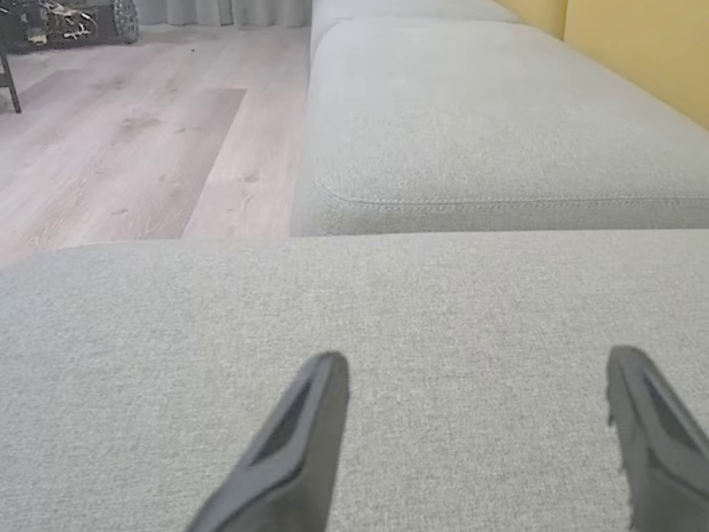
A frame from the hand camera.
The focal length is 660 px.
(1) Tell me if the spot at (x=99, y=26) is farther away than the spot at (x=279, y=16).
Solution: nope
(2) Let me know the depth of the spot at (x=22, y=82). (in centimeters)
Solution: 253
(3) I want to know how far the spot at (x=30, y=525) is from the camera. (in centimeters)
Solution: 28
(4) distance from camera to the spot at (x=193, y=354), in centimeters?
Solution: 37
(5) Can you tell how far the spot at (x=688, y=43) is from the camera, in centimeters?
Solution: 99
(6) Checking: how far is the spot at (x=688, y=43) from the spot at (x=30, y=525), in centimeters?
Solution: 107
